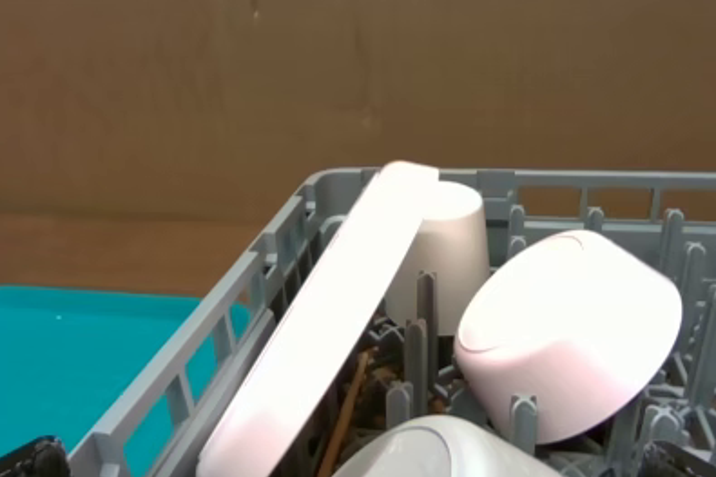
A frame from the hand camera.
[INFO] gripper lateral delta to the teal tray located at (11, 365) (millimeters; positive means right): -261
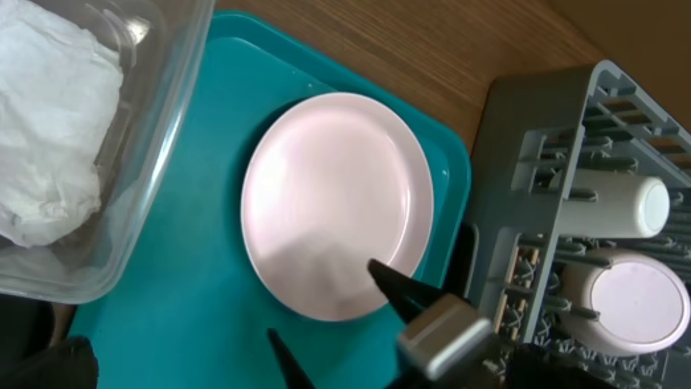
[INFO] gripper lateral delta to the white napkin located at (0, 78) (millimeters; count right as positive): -163
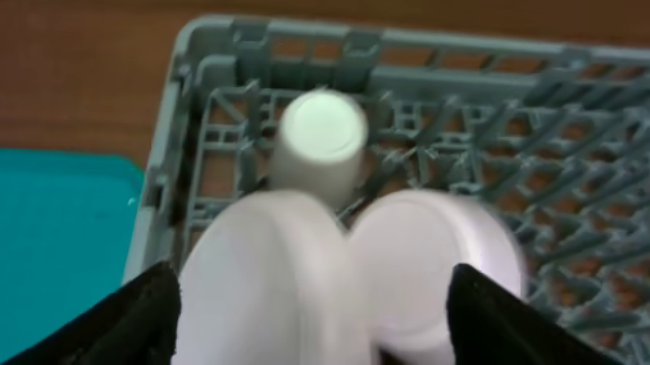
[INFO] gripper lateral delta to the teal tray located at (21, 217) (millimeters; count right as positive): -246
